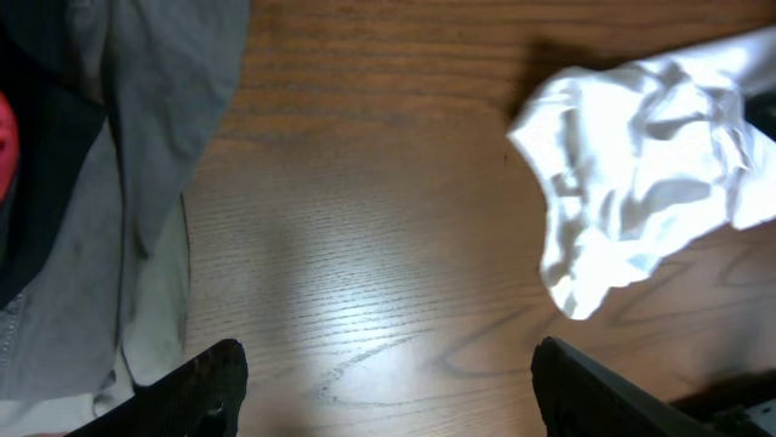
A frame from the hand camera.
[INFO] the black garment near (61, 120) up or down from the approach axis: up
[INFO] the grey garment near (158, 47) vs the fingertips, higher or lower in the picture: higher
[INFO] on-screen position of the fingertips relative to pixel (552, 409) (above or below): above
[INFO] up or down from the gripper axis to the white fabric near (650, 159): down
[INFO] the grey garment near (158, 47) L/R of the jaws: left
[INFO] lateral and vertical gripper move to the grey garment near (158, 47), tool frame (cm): 13 left, 6 up
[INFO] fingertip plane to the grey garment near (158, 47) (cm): 16
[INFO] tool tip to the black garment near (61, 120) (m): 0.17
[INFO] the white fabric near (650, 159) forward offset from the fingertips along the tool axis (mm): 245
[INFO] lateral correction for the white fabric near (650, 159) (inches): 9 right
